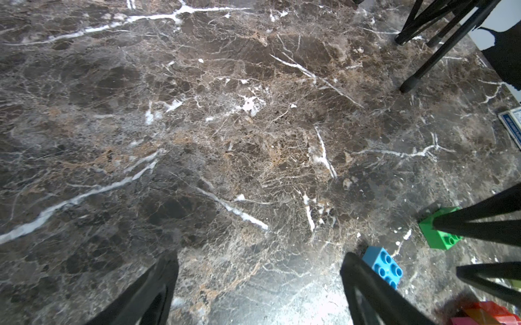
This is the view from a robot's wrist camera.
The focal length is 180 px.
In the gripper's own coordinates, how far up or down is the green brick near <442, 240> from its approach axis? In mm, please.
down: 105

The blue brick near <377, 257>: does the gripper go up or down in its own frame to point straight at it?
down

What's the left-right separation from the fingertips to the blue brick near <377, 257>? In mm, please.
right: 132

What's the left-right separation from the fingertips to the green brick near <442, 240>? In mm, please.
right: 236

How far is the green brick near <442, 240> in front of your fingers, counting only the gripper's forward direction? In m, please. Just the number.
0.099

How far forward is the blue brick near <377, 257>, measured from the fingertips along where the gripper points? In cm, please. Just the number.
6.8

